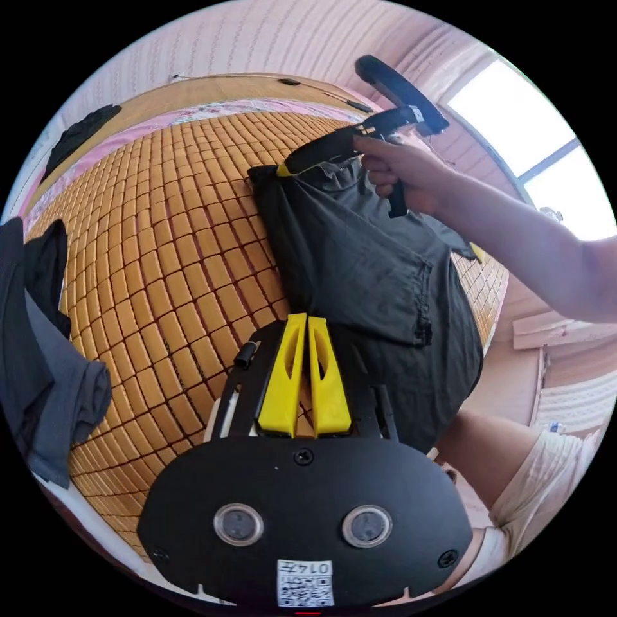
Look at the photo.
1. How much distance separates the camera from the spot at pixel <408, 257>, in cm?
Its depth is about 28.1 cm.
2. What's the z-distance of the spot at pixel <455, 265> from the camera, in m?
0.351 m from the camera.
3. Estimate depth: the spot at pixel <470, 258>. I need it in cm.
Around 40.7 cm.
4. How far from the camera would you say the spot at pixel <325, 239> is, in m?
0.224 m or so.
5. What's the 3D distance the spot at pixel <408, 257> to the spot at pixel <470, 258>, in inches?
Somewhere around 13.7 in.
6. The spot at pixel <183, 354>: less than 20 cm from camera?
Yes
